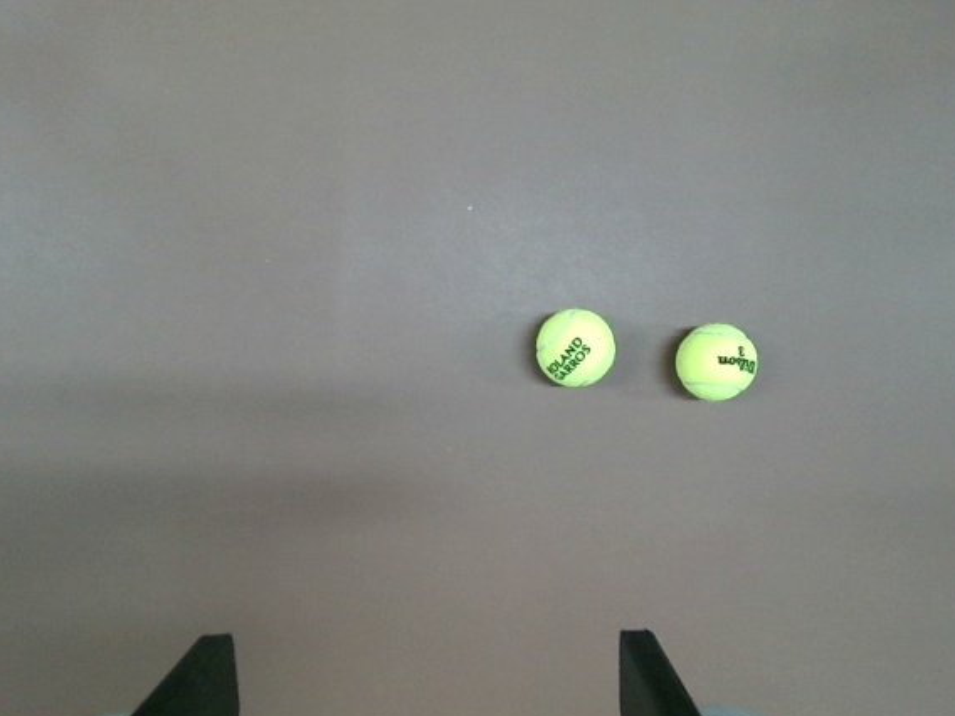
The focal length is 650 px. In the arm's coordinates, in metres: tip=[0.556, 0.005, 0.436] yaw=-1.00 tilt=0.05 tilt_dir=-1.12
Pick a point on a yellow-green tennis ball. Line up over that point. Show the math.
Yellow-green tennis ball: at (577, 345)
Where the gripper would land: (432, 413)
Gap right in the picture ≈ 0.123 m
Gap up in the picture ≈ 0.061 m
Picture right, in the arm's axes = (cos(yaw), sin(yaw)) = (cos(-1.00), sin(-1.00)) = (0.540, -0.841)
Picture up, in the arm's axes = (-sin(yaw), cos(yaw)) = (0.841, 0.540)
Move = gap right · picture right + gap up · picture up = 0.123 · (0.540, -0.841) + 0.061 · (0.841, 0.540) = (0.118, -0.071) m
Goal = tip + move = (0.556, 0.005) + (0.118, -0.071) = (0.674, -0.066) m
Distance to move = √(0.118² + (-0.071)²) = 0.138 m
Already lined up (within 0.02 m)? 0.138 ≥ 0.02, so no
